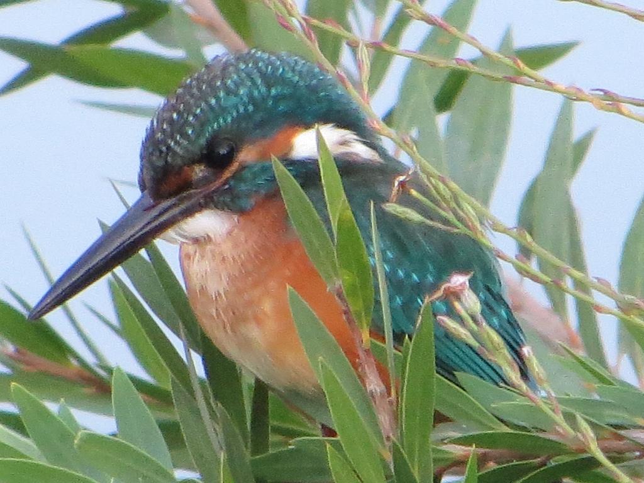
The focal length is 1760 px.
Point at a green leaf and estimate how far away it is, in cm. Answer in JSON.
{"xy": [383, 302], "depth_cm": 31.9}
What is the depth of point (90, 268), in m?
0.426
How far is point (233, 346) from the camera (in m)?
0.442
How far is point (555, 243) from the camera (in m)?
0.459
